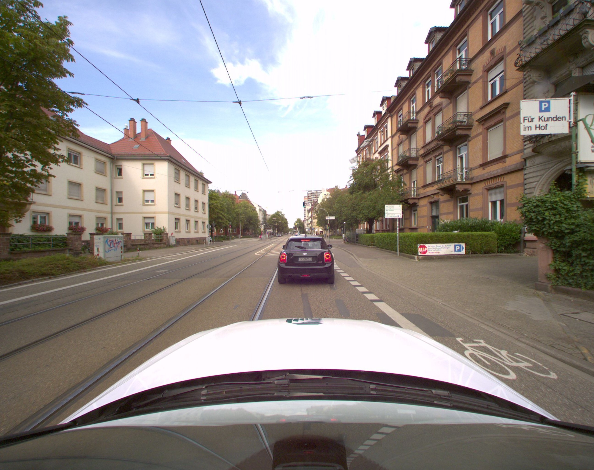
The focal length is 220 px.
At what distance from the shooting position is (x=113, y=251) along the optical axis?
41.9 ft

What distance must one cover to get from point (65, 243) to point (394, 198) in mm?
24957

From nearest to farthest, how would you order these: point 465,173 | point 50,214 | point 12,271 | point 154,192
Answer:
point 12,271 → point 465,173 → point 50,214 → point 154,192

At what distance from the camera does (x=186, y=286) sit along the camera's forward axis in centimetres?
663

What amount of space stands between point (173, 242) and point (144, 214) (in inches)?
171

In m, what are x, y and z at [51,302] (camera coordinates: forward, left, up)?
(5.26, 5.89, -1.60)

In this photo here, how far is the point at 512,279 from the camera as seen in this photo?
6.40m

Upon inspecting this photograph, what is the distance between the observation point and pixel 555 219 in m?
4.84

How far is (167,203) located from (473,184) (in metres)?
28.5

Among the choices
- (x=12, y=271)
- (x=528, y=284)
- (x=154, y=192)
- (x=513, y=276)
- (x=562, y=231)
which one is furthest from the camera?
(x=154, y=192)

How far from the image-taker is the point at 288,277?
253 inches

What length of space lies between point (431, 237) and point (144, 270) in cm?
1366

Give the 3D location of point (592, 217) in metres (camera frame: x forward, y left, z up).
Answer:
(5.09, -6.68, 0.37)

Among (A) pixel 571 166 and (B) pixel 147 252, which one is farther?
(B) pixel 147 252

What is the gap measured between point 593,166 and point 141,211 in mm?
31503

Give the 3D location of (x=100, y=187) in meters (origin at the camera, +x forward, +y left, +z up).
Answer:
(23.32, 21.02, 4.76)

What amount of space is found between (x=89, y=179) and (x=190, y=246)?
1185 centimetres

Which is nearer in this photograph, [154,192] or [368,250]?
[368,250]

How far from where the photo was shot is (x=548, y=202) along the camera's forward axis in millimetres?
4923

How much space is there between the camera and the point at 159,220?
25.0 m

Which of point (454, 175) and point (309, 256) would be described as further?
point (454, 175)

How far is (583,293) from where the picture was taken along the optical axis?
14.8 feet

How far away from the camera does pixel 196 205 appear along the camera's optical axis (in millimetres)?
32974
